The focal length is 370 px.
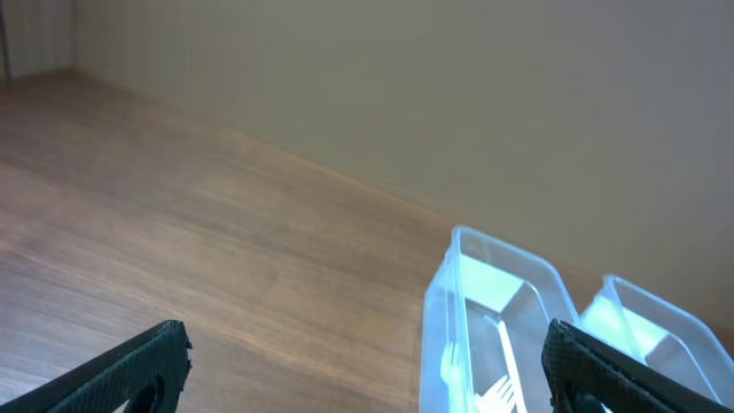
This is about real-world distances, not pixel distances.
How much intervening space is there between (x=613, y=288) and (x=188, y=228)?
0.496m

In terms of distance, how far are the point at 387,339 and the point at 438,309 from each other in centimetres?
7.3

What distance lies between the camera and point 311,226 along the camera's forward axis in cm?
48.9

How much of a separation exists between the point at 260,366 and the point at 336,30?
453 mm

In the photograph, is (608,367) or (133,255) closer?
(608,367)

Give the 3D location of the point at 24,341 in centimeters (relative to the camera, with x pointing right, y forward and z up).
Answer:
(-24.0, 25.8, -9.4)

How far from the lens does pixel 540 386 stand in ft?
1.327

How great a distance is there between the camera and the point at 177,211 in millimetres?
419

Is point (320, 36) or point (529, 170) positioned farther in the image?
point (529, 170)

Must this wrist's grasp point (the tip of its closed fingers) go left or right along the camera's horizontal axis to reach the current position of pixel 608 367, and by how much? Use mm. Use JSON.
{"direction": "right", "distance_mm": 47}

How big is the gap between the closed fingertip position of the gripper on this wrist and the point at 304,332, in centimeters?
27.6

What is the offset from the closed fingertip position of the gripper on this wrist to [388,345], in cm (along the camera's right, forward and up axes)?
(2.2, 27.9, -10.6)

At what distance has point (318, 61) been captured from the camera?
56.0cm

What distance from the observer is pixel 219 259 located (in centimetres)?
38.5

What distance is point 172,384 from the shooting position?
8.8 cm

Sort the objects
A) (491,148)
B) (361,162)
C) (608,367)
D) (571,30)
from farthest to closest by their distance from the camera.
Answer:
(361,162), (491,148), (571,30), (608,367)

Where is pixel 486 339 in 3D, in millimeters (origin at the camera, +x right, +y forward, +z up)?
(140, 436, -154)

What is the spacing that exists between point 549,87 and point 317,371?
49.5 centimetres

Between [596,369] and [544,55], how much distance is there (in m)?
0.548

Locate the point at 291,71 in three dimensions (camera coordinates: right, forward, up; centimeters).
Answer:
(-11.7, 57.3, 20.9)

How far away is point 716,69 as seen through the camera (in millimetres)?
502

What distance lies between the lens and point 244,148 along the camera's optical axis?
592 millimetres

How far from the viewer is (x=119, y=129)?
508mm

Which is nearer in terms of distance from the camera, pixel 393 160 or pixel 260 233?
pixel 260 233

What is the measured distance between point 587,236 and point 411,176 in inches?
13.21

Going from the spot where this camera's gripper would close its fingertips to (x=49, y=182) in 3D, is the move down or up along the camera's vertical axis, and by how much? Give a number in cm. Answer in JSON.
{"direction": "up", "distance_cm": 5.9}

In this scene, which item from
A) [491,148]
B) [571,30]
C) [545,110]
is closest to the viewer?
[571,30]
